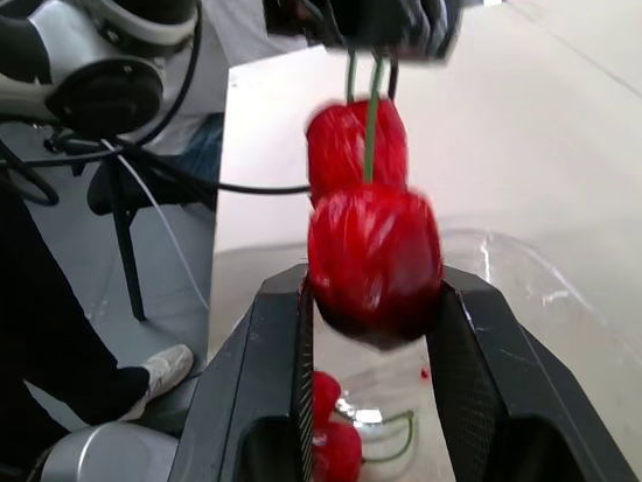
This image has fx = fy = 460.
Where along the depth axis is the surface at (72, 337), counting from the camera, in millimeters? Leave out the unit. 862
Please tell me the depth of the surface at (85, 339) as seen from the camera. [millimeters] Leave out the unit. 889
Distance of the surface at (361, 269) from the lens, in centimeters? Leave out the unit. 7.5
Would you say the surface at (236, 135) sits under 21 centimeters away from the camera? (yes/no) No.
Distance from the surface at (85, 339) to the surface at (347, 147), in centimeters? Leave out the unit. 93.9
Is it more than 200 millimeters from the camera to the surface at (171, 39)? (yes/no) Yes.
